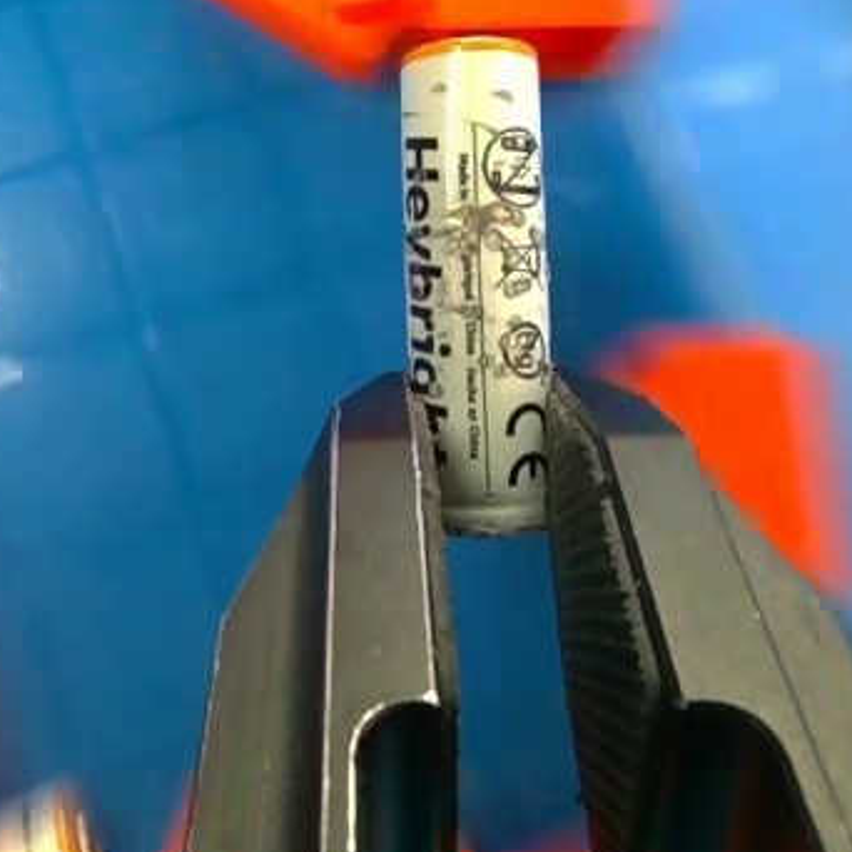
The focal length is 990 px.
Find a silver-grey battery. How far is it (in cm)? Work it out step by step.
Pixel: (477, 282)
Endpoints: (471, 38), (483, 534)
Size in the image = sqrt((483 - 471)^2 + (534 - 38)^2) = 496 px
Real size ≈ 4.8 cm
Depth = focal length * real size / size in the image = 990 * 4.8 / 496 = 9.6 cm
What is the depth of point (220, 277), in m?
0.14
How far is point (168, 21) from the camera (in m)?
0.14
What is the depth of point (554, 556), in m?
0.09
